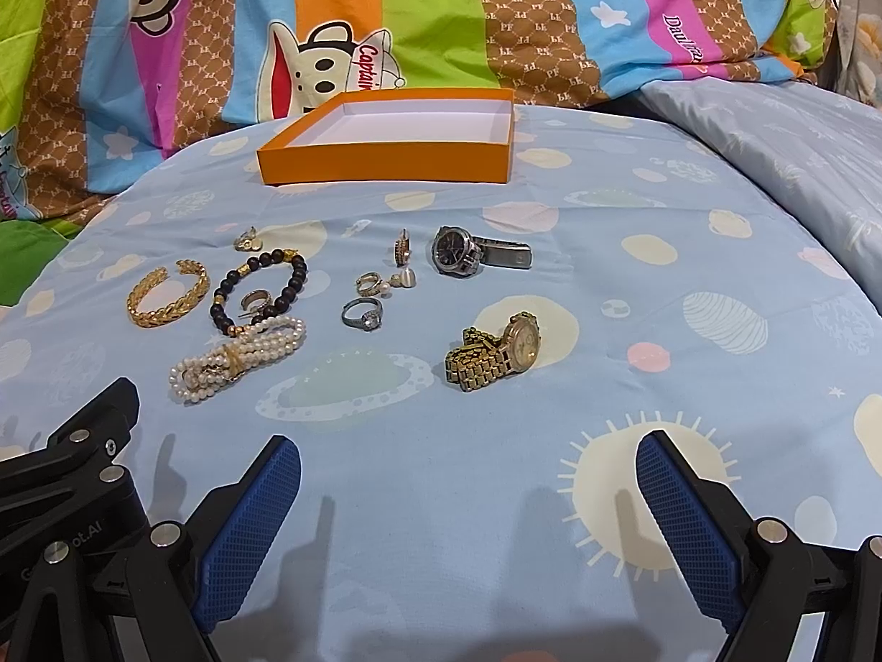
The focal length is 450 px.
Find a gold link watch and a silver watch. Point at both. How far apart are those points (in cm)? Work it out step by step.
Gold link watch: at (485, 357), depth ≈ 17.6 cm
Silver watch: at (457, 254), depth ≈ 23.4 cm
Difference across the image ≈ 5.1 cm
Depth difference = 23.4 − 17.6 = 5.8 cm
Total distance = √(difference across the image² + depth difference²) = √(5.1² + 5.8²) = 7.7 cm
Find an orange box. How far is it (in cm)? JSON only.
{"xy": [465, 130], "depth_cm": 42.5}
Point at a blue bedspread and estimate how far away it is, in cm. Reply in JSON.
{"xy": [468, 591], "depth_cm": 11.8}
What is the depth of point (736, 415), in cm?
15.9
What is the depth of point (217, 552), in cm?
6.4
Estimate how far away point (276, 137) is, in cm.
34.8
